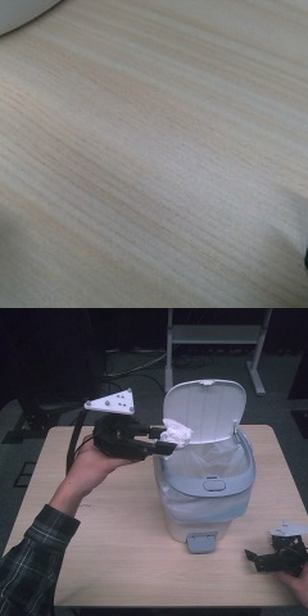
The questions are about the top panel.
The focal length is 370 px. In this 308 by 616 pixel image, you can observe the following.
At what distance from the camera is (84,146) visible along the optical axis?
4.50 inches

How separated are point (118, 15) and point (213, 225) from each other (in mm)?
89

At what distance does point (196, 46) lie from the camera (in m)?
0.14

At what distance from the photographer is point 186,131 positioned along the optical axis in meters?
0.12

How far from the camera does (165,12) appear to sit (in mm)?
148

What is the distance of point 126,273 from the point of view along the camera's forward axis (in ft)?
0.32

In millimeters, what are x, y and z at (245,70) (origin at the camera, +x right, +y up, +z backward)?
(32, 29, -137)

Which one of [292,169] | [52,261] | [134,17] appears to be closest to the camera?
[52,261]

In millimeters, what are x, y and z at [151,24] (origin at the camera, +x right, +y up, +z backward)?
(-2, 50, -143)

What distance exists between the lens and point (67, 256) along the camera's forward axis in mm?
97

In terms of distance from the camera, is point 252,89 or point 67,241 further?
point 252,89

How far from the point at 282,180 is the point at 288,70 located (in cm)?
4.4

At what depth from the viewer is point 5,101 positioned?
0.12m

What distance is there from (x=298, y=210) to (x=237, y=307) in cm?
3.5

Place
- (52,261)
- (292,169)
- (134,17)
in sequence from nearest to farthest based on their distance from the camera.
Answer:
(52,261) → (292,169) → (134,17)

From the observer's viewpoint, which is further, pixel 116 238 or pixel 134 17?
pixel 134 17

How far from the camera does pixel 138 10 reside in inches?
5.76

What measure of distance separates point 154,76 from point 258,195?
0.05m

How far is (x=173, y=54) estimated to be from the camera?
0.14 m

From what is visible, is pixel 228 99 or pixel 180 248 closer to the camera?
pixel 180 248

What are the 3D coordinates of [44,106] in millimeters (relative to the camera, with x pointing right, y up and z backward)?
(-37, 16, -119)

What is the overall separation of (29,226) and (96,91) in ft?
0.17

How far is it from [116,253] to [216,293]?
2.8 cm
